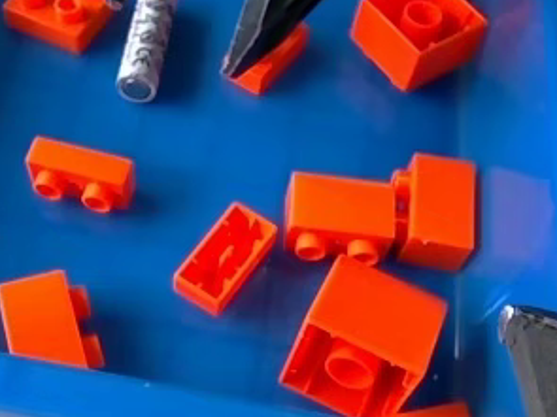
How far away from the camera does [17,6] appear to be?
0.246 meters

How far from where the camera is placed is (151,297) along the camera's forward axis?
205 millimetres

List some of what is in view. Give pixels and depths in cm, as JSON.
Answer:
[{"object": "silvery battery", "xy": [146, 38], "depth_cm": 23.9}]

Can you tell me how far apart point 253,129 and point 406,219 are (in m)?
0.058

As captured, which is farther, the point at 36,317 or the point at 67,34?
the point at 67,34

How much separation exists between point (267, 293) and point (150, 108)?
0.075 metres

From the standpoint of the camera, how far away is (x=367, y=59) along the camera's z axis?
26.4cm

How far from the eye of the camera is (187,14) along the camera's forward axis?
0.874 ft

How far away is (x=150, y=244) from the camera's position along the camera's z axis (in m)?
0.214

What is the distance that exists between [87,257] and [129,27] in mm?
92

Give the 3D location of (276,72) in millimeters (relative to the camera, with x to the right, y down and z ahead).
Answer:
(-1, -44, 252)

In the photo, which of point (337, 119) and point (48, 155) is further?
point (337, 119)

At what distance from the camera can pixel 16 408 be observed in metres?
0.133

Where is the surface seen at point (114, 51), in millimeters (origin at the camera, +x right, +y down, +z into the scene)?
(-56, -53, 252)

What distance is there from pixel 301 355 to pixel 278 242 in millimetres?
44

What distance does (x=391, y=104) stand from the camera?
0.254 meters

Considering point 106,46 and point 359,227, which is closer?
point 359,227

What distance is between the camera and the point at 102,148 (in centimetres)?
23.0
